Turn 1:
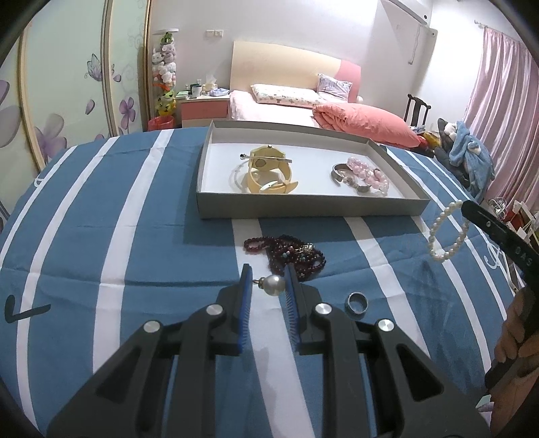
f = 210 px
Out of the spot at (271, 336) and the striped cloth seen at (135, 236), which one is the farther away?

striped cloth seen at (135, 236)

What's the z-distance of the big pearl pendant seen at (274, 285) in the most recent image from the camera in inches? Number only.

5

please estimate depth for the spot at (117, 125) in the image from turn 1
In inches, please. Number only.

43

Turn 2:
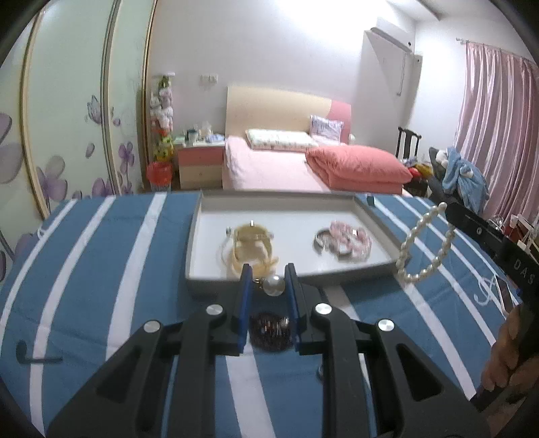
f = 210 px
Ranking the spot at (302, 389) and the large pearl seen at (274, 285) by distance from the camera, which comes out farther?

spot at (302, 389)

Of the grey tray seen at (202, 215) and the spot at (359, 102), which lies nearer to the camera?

grey tray seen at (202, 215)

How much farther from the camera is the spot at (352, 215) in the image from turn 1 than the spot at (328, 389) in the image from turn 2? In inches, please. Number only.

8

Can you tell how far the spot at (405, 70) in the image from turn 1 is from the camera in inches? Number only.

72

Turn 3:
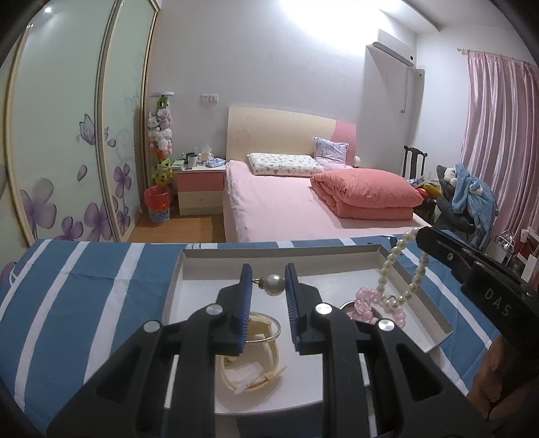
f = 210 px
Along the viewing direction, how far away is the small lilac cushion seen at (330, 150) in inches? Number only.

82

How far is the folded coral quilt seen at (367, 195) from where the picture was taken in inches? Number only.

44

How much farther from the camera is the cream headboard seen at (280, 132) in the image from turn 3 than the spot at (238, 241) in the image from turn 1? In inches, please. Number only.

71

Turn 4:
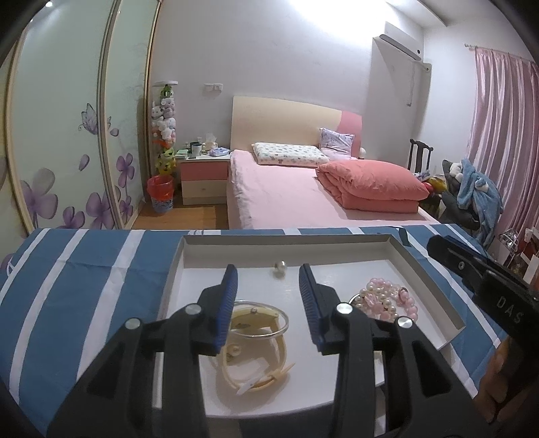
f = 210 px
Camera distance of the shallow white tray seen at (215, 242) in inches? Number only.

10

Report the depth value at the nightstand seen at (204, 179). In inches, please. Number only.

70

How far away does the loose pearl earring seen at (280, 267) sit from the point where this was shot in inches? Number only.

10

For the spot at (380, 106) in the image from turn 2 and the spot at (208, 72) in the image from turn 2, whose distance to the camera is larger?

spot at (380, 106) in the image from turn 2

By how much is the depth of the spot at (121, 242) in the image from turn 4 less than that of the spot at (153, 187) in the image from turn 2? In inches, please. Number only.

58

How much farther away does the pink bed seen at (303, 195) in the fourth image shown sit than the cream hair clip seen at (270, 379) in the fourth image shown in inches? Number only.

44

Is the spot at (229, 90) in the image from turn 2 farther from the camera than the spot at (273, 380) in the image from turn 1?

yes

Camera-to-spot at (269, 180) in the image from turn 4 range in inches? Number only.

55

